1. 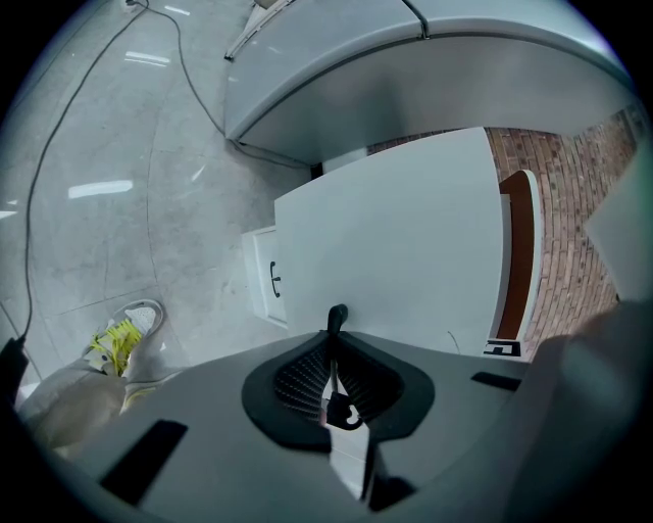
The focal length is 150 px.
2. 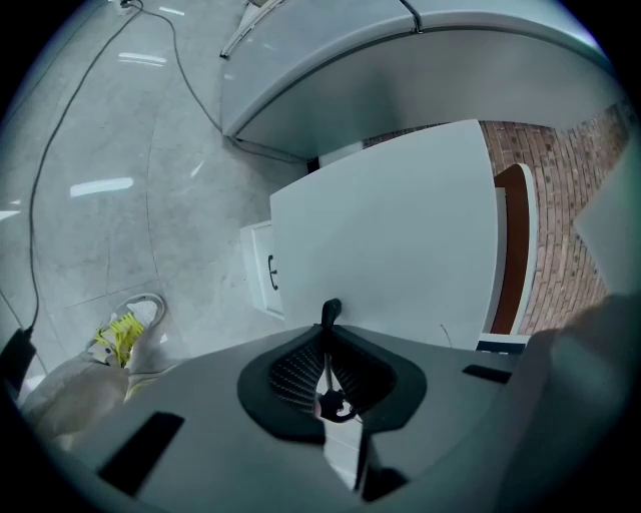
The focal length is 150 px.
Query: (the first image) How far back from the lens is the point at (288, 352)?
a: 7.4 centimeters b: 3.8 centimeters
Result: a: 7.4 centimeters
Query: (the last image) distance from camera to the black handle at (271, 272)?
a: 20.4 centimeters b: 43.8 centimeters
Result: b: 43.8 centimeters
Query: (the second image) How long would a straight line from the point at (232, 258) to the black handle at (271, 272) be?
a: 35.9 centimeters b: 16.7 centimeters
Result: b: 16.7 centimeters
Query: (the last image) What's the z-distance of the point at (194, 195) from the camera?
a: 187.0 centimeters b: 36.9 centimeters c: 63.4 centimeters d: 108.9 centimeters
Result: b: 36.9 centimeters
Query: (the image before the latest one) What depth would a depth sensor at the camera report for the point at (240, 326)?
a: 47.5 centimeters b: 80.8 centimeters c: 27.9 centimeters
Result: a: 47.5 centimeters
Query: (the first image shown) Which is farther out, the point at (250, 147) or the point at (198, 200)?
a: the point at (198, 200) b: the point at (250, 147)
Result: b: the point at (250, 147)
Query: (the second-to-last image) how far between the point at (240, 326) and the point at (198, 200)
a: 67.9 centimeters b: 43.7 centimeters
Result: b: 43.7 centimeters
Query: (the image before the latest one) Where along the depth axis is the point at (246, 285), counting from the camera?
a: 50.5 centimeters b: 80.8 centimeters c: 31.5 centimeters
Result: a: 50.5 centimeters
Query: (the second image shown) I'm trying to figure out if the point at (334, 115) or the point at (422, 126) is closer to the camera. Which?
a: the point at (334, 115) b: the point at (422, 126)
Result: a: the point at (334, 115)
